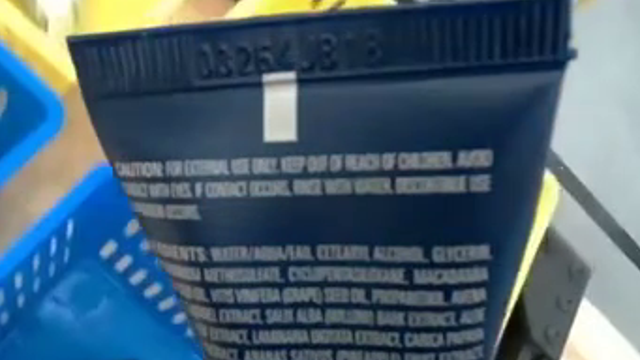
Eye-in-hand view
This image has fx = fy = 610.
> What is the depth value of the dark blue tube seen at <323, 218>?
1) 3.9 inches
2) 6.8 inches
3) 2.2 inches
3)
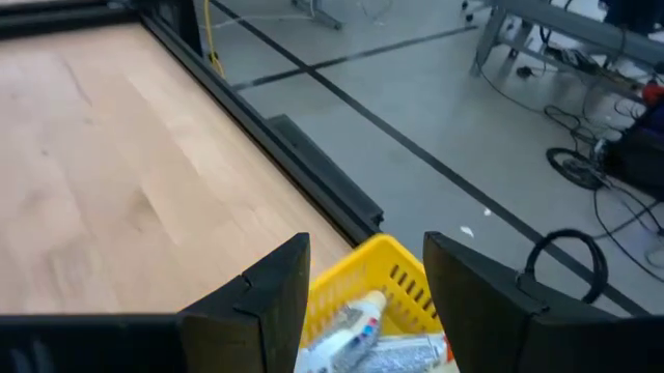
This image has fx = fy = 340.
> What is the depth value of the yellow bin seen at <389, 278>?
1) 31.1 inches
2) 8.5 inches
3) 16.3 inches
2)
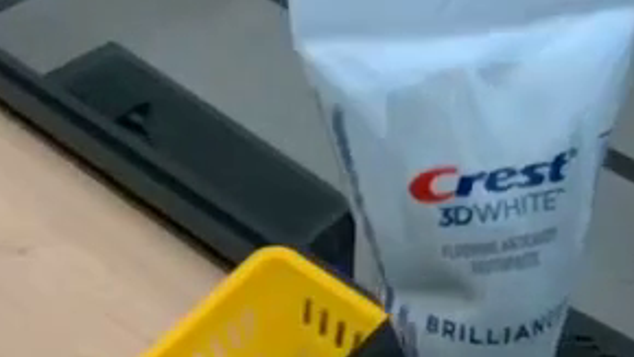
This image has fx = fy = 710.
> What is the depth value of the spot at pixel <22, 244>?
1) 17.5 inches
2) 12.1 inches
3) 8.3 inches
2)
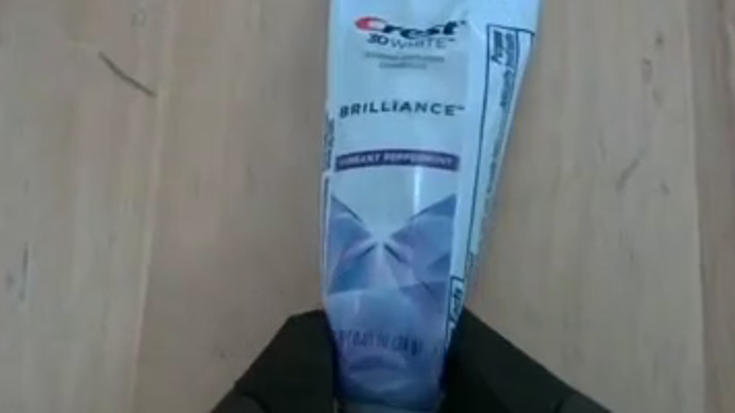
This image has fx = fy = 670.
> What is the depth value of the small white toothpaste tube seen at <407, 228>?
1) 2.5 inches
2) 3.6 inches
2)
